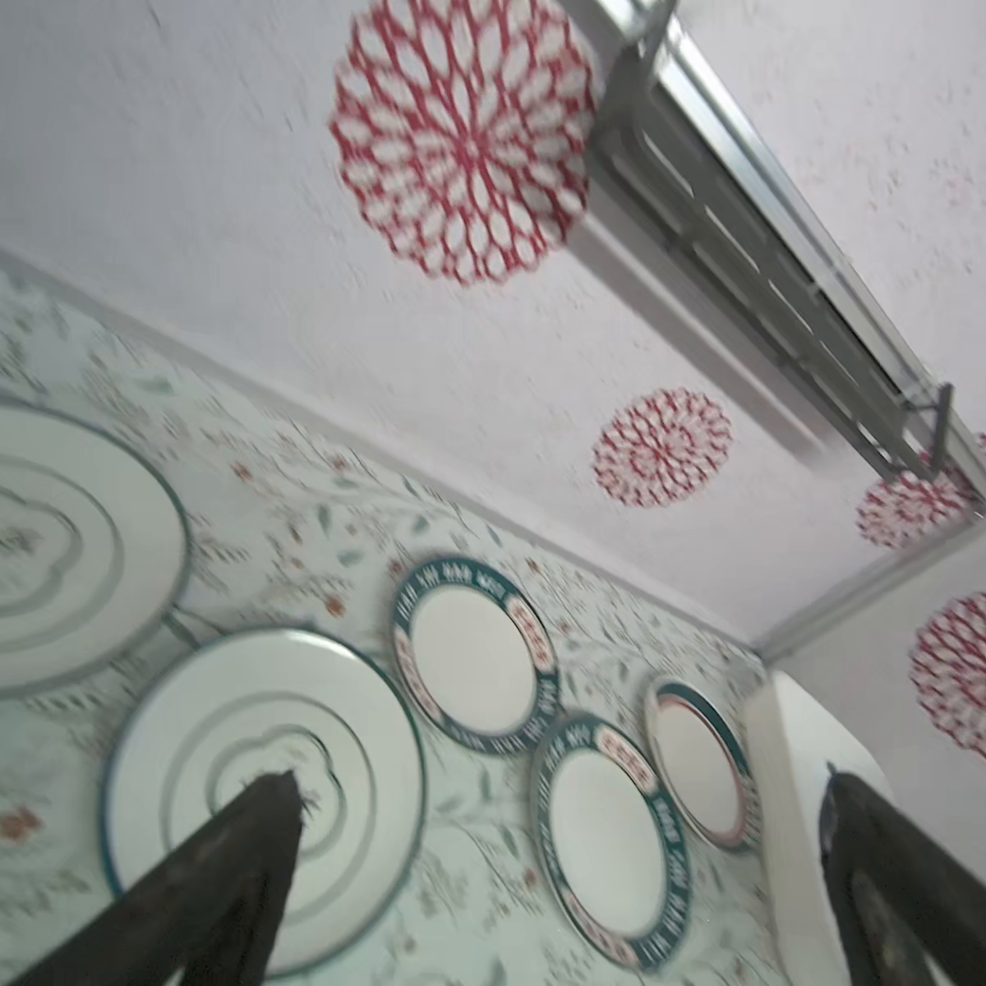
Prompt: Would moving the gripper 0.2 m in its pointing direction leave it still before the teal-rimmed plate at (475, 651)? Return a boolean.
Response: true

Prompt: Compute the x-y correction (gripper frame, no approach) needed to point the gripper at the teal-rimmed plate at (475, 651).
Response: left 0.079 m; down 0.250 m

